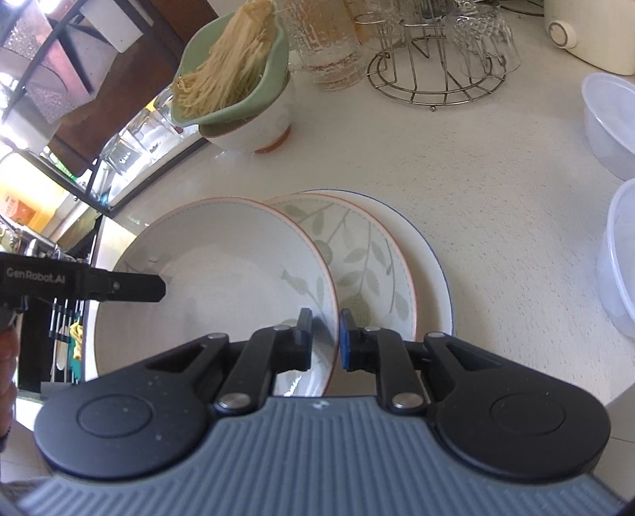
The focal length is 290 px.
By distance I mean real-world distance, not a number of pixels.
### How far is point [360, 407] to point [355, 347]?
0.040 m

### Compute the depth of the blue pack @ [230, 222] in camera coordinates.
not visible

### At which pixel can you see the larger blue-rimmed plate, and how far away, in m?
[433, 278], 0.158 m

